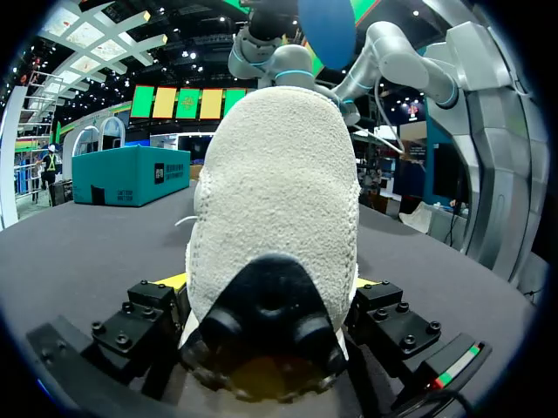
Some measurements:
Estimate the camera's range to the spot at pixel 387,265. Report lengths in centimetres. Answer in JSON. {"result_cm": 17.9}
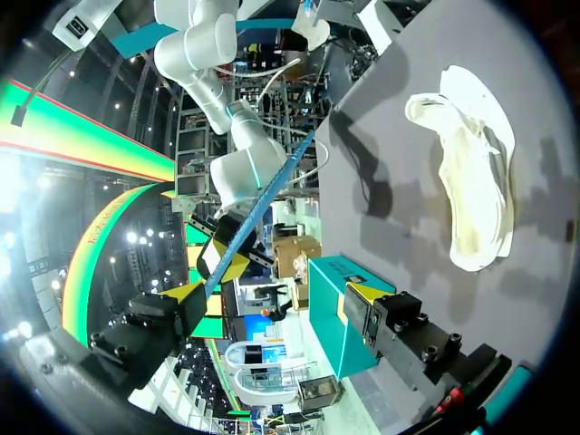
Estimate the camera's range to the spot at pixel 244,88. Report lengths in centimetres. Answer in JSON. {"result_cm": 229.7}
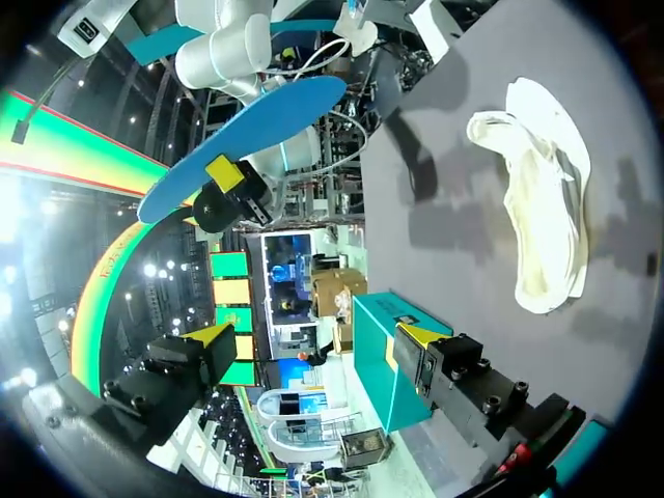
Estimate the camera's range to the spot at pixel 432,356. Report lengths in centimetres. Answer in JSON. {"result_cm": 6.9}
